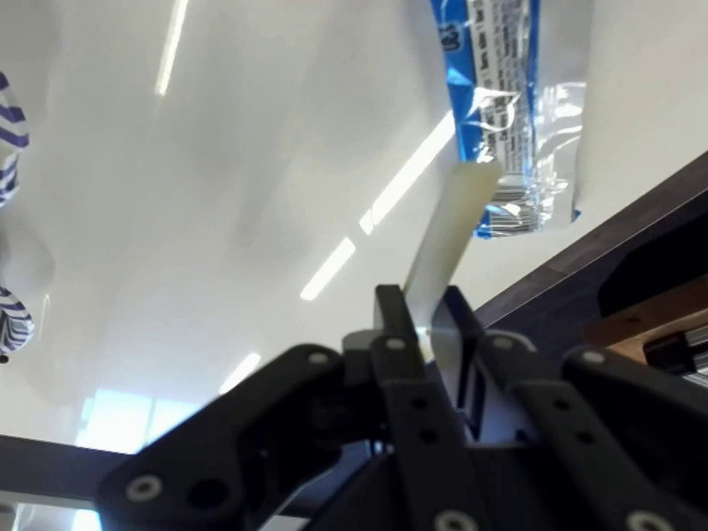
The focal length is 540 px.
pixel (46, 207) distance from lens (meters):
0.255
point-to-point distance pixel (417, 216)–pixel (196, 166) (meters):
0.103
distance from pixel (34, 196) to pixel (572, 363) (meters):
0.241
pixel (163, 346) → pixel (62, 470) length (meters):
0.892
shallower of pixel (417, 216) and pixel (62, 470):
pixel (417, 216)
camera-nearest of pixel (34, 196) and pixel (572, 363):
pixel (572, 363)
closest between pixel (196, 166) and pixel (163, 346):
pixel (196, 166)
